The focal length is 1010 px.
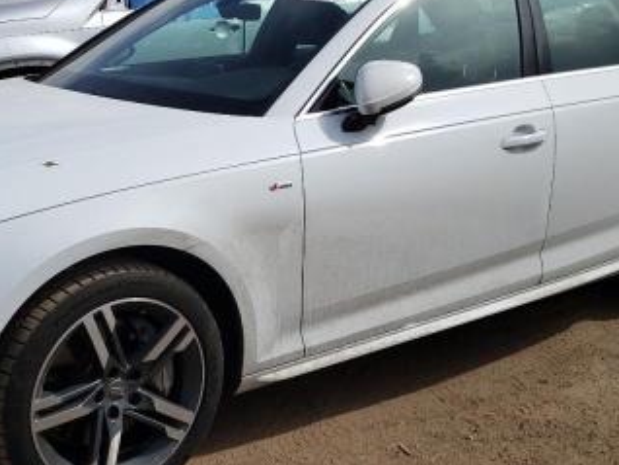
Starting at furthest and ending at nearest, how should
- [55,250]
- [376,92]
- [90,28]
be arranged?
[90,28], [376,92], [55,250]

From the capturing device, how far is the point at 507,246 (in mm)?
3928

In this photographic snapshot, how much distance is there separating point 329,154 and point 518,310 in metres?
1.93

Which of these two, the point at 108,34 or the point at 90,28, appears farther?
the point at 90,28

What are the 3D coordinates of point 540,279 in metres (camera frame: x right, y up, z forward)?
(0.92, -0.19, 4.14)

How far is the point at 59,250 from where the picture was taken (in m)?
2.70

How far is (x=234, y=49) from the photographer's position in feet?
13.0

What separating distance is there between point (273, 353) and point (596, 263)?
1746mm

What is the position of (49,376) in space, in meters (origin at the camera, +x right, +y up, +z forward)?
(-0.75, -0.42, 2.87)

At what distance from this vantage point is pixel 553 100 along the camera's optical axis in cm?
403

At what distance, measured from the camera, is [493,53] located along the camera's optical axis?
3994 mm

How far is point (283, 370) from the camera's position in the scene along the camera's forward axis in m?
3.37

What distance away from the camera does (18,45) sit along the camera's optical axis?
6.36 meters

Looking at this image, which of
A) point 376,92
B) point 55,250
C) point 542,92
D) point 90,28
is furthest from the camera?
point 90,28

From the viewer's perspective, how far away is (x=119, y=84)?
12.4 feet

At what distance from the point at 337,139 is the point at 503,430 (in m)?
1.23

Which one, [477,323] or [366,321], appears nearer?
[366,321]

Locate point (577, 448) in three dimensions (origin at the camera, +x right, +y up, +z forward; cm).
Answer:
(92, -75, 360)

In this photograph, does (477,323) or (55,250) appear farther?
(477,323)

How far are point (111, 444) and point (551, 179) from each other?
2.03 metres

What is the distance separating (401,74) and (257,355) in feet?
3.36

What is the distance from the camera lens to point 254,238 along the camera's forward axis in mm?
3142

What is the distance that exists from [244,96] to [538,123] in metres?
1.21
